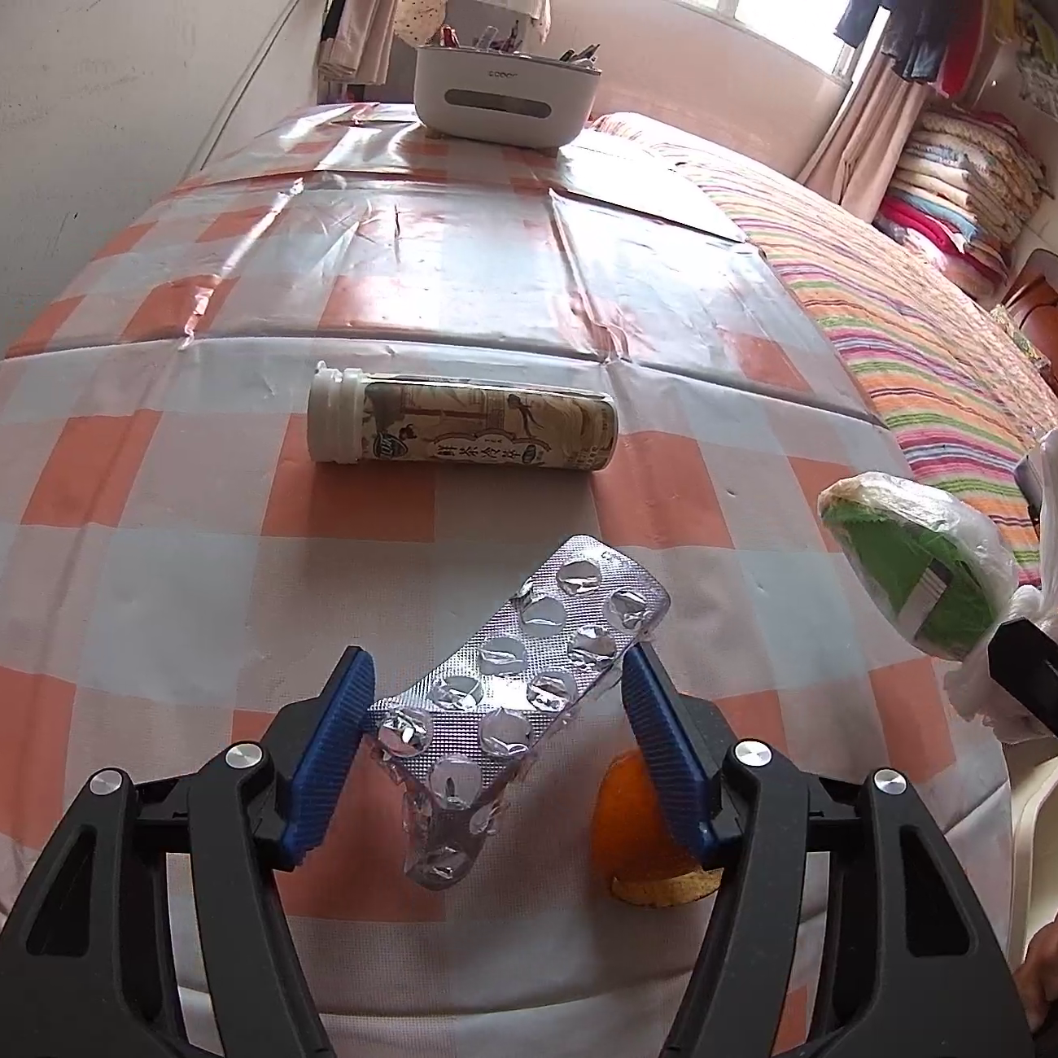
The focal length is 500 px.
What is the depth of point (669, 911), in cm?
10.4
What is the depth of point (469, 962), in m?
0.092
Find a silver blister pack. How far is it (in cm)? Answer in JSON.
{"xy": [468, 729], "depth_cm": 10.3}
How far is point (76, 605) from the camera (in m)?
0.120
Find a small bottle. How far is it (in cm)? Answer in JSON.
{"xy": [360, 417], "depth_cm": 14.7}
